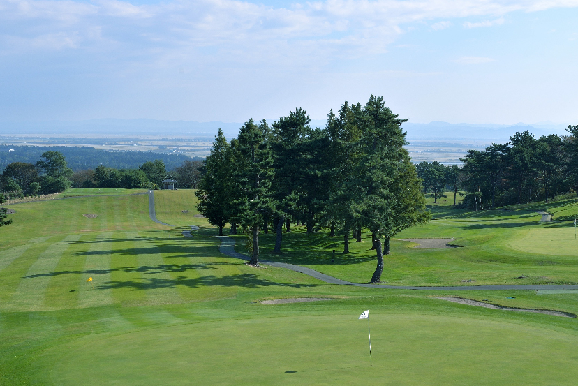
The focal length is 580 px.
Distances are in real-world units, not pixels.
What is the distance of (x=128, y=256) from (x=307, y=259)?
21.6 metres

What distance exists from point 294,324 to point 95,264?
110 feet

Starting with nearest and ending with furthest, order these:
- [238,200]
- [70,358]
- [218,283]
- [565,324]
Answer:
1. [70,358]
2. [565,324]
3. [218,283]
4. [238,200]

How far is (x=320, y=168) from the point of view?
76918 mm

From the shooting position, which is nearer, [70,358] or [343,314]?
[70,358]

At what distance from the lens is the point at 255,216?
65171 mm

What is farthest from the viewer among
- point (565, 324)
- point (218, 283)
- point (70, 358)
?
point (218, 283)

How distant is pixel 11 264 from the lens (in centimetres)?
6070

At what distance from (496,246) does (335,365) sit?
185 feet

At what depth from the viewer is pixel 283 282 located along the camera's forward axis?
57.9 metres

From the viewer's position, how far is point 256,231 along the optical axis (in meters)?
66.6

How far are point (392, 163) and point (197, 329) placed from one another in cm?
3646

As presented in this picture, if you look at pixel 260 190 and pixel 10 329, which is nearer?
pixel 10 329

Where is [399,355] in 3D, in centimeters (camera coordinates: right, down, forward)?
(505, 742, 2597)

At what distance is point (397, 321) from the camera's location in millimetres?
34089

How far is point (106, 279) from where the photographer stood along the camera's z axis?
176 feet

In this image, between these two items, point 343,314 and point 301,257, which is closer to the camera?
point 343,314

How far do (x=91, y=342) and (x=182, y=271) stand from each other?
91.7ft

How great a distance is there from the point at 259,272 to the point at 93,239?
30.1 meters

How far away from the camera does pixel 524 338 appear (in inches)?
1144

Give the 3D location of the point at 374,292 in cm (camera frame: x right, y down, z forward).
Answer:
(749, 868, 5022)

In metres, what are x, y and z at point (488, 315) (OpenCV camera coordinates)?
(13.40, 8.18, 37.88)

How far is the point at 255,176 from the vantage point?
67.4 metres
